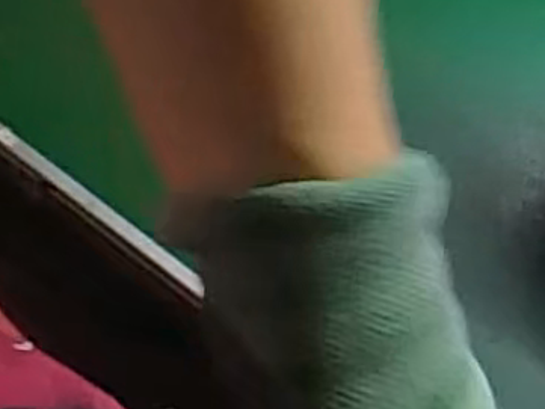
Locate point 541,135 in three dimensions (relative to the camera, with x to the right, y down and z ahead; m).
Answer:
(0.160, -0.041, 0.631)

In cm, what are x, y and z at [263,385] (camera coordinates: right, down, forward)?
(-0.2, 3.5, 20.1)

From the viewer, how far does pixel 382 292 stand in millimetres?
189

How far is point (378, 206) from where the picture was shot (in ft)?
0.61

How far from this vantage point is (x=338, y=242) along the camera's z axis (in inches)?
7.23

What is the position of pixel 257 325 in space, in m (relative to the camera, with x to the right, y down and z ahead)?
(-0.003, 0.022, 0.196)

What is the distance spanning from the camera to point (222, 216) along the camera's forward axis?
193 millimetres

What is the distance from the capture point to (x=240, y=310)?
199mm

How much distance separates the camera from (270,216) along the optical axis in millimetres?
185

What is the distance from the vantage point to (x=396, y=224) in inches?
7.43

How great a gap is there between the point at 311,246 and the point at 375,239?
11 mm

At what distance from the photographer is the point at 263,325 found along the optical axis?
7.69 inches

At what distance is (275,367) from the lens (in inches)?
7.71
